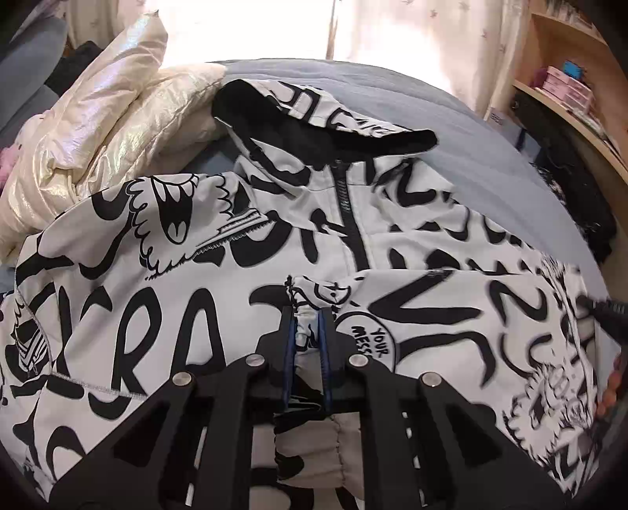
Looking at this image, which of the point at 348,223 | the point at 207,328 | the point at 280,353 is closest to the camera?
the point at 280,353

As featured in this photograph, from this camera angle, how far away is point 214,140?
27.5cm

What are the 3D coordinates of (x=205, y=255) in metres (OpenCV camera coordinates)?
(-0.077, 0.004, 0.165)

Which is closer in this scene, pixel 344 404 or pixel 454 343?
pixel 344 404

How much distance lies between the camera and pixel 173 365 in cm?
11.7

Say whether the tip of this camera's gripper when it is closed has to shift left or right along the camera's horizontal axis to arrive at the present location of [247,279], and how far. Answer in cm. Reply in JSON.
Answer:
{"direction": "left", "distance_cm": 4.3}

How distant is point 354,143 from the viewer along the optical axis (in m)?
0.283

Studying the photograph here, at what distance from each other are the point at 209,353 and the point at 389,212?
20.3 cm

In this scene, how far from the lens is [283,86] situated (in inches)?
11.34

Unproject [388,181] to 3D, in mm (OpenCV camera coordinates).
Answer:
(88, -79, 256)

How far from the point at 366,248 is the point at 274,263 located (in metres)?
0.079

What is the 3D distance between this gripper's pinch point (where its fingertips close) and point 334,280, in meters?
0.051

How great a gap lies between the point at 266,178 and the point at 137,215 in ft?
0.409

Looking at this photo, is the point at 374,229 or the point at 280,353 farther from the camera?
the point at 374,229

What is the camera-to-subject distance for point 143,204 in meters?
0.147

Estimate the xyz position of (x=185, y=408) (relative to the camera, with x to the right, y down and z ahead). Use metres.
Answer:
(-0.035, 0.044, 0.051)

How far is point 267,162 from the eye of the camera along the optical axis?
0.229 metres

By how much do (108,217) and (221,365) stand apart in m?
0.129

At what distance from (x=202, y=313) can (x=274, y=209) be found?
111 mm

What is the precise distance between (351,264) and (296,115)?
8.31 inches

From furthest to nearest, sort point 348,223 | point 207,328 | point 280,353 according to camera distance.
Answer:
point 348,223 > point 207,328 > point 280,353

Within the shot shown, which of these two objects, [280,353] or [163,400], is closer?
[163,400]

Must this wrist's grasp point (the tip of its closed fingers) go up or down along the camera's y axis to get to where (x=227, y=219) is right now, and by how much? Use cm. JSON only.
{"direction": "up", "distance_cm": 6.1}

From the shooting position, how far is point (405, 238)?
0.706 feet

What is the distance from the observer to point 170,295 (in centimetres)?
14.2

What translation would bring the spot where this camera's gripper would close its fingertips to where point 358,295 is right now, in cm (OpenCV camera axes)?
(3.4, -0.3, 3.5)

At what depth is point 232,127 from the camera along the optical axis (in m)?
0.243
